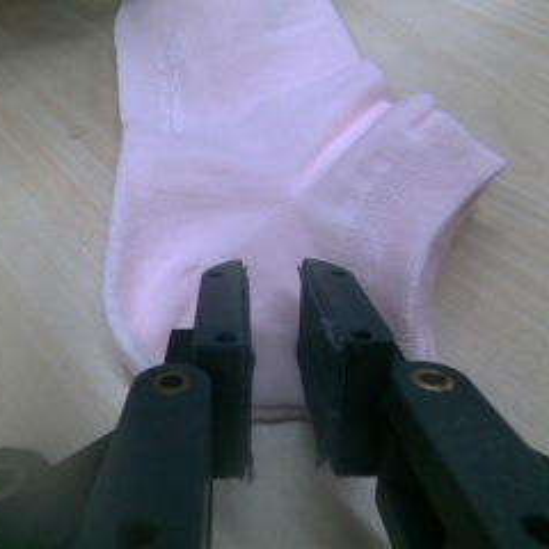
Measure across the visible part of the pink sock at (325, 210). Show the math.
True span ≈ 8.1 cm
Edges: (116, 201), (463, 217)
Span in pixels = √((463 − 116)² + (217 − 201)²) = 347 px
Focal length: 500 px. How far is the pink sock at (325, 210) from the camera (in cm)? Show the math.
Depth = focal length × true span / span in pixels = 500 × 8.1 / 347 = 11.7 cm
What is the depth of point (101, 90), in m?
0.172
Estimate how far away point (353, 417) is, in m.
0.073
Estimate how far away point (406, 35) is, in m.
0.177
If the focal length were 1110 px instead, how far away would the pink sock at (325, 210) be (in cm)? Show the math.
Depth = focal length × true span / span in pixels = 1110 × 8.1 / 347 = 25.9 cm
